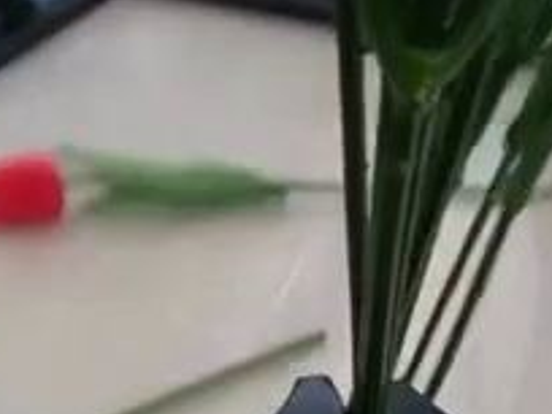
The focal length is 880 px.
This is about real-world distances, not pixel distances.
A straight line from the spot at pixel <117, 6> to the spot at pixel <66, 66> would be 11.0 cm long.
A straight line from the spot at pixel <98, 4> to the spot at pixel <274, 353> would be 40.2 cm long.
A straight line from the spot at pixel <87, 350> to the spot at pixel <225, 109> would be 22.2 cm long.
Comparing how far the spot at pixel <66, 66> and the spot at pixel <117, 6> are from the camera, the nearer is the spot at pixel <66, 66>.
